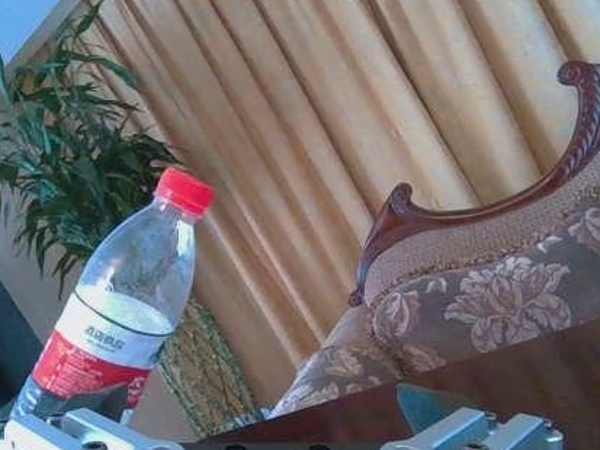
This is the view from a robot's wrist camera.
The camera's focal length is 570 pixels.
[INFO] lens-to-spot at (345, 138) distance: 2.45 m
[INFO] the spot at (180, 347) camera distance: 2.14 m
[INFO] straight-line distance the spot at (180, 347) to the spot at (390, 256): 0.87 m
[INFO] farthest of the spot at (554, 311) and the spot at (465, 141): the spot at (465, 141)
